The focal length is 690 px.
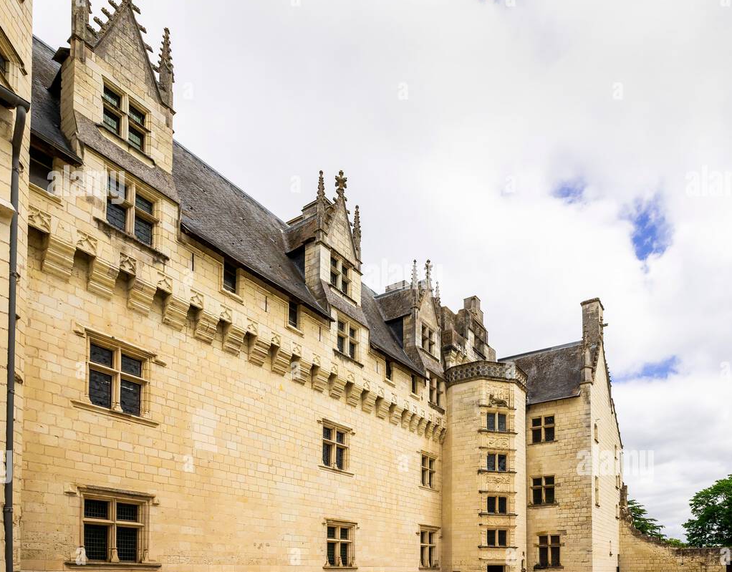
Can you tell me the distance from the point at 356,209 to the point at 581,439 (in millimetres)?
14836

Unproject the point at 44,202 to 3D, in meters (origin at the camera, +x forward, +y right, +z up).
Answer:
(14.86, -6.68, 1.73)

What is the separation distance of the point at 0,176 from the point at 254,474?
39.8 ft

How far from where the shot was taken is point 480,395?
3010 centimetres

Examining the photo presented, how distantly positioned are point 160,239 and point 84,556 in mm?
7473

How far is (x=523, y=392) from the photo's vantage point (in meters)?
32.1

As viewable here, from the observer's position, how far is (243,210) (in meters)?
24.3

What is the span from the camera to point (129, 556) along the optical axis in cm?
1532

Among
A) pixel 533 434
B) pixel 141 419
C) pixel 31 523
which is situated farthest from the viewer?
pixel 533 434

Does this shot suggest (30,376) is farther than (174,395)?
No

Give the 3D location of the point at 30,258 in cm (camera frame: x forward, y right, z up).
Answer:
(1460, -685, 55)

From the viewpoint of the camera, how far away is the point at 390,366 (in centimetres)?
2691

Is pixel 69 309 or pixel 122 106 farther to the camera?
pixel 122 106

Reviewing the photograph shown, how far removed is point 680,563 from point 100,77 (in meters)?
33.2

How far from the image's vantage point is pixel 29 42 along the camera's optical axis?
13.2 metres

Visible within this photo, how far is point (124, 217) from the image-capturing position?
674 inches

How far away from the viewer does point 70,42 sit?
1717 cm

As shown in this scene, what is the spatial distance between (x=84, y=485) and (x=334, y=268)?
12.6m

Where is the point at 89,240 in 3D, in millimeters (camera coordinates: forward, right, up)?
(15577, -6055, 978)

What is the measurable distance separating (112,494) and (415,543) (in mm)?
14989

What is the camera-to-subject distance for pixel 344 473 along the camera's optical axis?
2277cm

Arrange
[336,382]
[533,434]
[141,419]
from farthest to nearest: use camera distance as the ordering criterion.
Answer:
[533,434]
[336,382]
[141,419]

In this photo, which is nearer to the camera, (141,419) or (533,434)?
(141,419)
